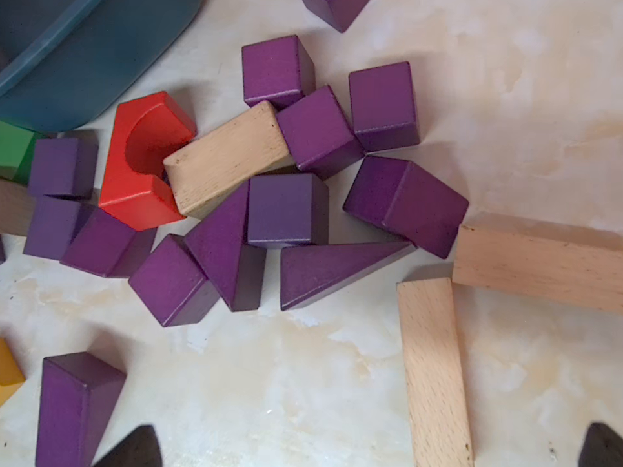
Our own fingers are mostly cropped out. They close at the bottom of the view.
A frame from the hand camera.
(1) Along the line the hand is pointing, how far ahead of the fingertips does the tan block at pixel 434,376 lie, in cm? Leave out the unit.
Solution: 7.3
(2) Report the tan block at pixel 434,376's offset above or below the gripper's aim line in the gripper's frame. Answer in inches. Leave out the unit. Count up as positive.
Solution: -2.2
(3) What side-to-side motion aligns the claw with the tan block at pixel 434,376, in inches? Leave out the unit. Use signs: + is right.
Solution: +1.1
